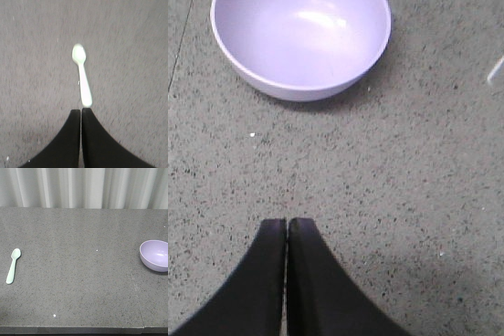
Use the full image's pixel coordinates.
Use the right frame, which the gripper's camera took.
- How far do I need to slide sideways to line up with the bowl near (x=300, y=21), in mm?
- 13mm to the right.
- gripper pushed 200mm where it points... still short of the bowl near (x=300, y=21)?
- Yep.
